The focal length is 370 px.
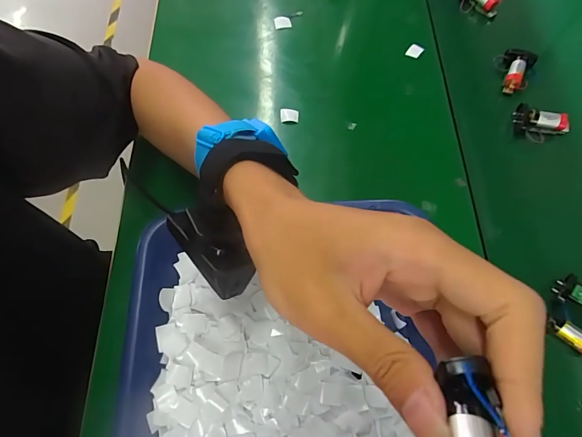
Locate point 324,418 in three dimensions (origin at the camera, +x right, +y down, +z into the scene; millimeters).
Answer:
(25, 149, 276)

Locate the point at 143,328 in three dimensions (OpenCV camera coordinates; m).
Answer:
(-0.117, 0.087, 0.294)

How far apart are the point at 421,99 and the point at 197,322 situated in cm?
32.2

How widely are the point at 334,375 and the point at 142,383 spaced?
0.147 meters

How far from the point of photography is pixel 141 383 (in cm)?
28.3

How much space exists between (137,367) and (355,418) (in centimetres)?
16.9

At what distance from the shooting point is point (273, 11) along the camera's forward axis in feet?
1.523

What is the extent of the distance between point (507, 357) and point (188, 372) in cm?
24.0

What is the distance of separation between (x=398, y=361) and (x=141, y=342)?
227 mm

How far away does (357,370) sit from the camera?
29.4cm

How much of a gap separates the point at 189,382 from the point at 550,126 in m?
0.417

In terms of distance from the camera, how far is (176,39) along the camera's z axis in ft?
1.500

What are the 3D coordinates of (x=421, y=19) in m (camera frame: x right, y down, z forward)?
(0.161, -0.245, 0.457)

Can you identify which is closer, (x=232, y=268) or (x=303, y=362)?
(x=232, y=268)

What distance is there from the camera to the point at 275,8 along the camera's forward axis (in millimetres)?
467

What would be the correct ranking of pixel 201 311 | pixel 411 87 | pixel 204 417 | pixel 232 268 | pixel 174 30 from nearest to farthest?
1. pixel 232 268
2. pixel 204 417
3. pixel 201 311
4. pixel 411 87
5. pixel 174 30

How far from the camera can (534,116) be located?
0.380 m

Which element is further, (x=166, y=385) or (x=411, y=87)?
(x=411, y=87)

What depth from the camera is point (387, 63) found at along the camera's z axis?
17.09 inches

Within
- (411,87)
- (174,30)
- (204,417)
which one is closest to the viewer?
(204,417)

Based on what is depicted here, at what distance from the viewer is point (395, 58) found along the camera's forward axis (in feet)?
1.434

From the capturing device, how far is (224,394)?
0.284m

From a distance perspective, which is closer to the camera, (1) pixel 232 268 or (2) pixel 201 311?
(1) pixel 232 268
